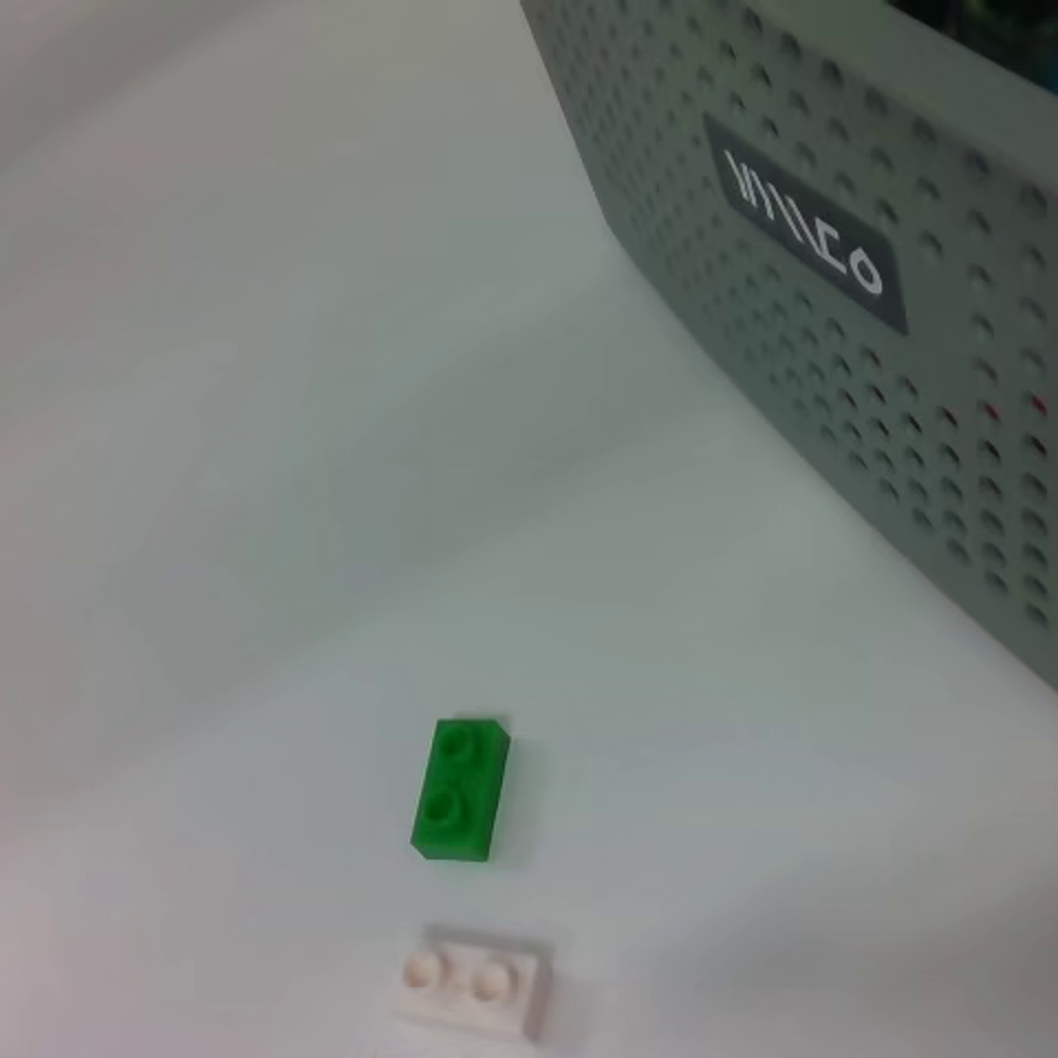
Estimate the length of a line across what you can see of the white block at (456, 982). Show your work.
Physical size ≈ 3.1 cm
Edges: (402, 974), (550, 996)
Size in pixels = √((550 − 402)² + (996 − 974)²) = 150 px
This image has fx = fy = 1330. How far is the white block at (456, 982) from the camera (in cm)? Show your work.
Depth = focal length × physical size ÷ size in pixels = 1330 × 3.1 ÷ 150 = 27.5 cm
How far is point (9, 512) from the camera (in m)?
0.42
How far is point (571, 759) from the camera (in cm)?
30.8
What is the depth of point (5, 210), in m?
0.52
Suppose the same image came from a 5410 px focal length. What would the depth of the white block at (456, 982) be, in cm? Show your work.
Depth = focal length × physical size ÷ size in pixels = 5410 × 3.1 ÷ 150 = 111.8 cm
